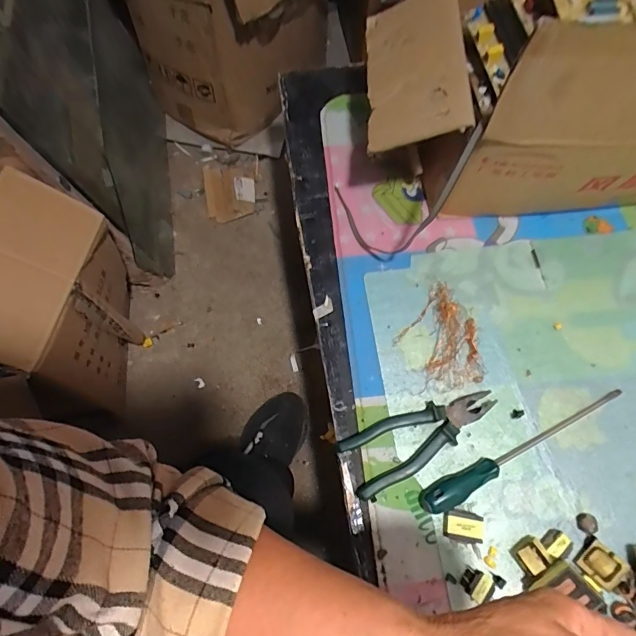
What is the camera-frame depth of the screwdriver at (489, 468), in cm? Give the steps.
Edge pixels: (429, 513), (615, 390)
Physical size parallel to the image plane ≈ 26.3 cm
Apparent size = √((615 − 429)² + (513 − 390)²) = 223 px
Focal length ≈ 430 px
Depth = focal length × physical size ÷ apparent size = 430 × 26.3 ÷ 223 = 50.7 cm
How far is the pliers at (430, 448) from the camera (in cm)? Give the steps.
Edge pixels: (356, 495), (490, 390)
Physical size parallel to the image plane ≈ 20.5 cm
Apparent size = √((490 − 356)² + (495 − 390)²) = 170 px
Depth = focal length × physical size ÷ apparent size = 430 × 20.5 ÷ 170 = 51.9 cm
